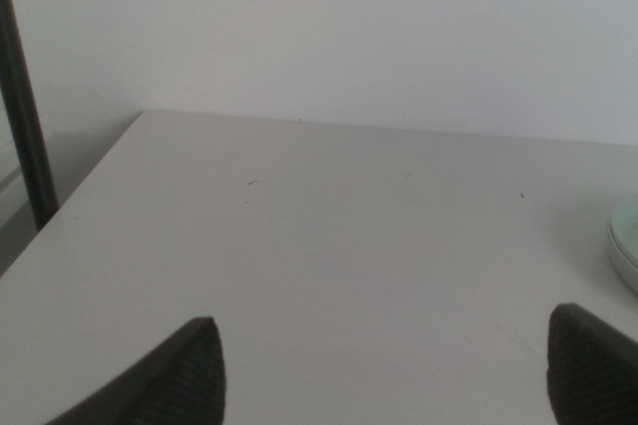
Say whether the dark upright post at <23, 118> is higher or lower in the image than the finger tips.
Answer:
higher
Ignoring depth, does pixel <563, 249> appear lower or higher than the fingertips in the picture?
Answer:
higher
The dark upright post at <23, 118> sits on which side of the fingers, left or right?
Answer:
left
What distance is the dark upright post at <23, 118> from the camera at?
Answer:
42.6 cm
